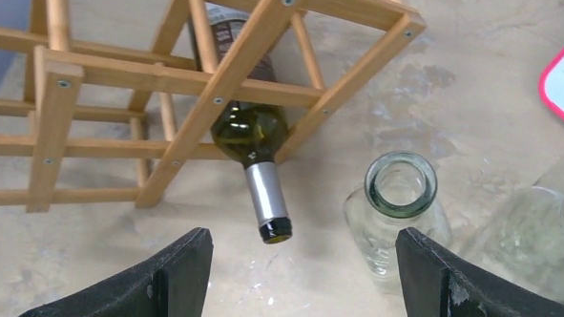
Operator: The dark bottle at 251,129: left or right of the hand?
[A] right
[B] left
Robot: B
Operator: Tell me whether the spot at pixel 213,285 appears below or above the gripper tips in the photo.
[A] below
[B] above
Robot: A
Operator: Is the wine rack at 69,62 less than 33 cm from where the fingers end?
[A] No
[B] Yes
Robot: B
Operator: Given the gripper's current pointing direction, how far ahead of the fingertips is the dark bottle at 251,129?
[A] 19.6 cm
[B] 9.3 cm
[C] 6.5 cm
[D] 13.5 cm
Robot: A
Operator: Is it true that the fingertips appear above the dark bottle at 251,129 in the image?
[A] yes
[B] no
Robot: B
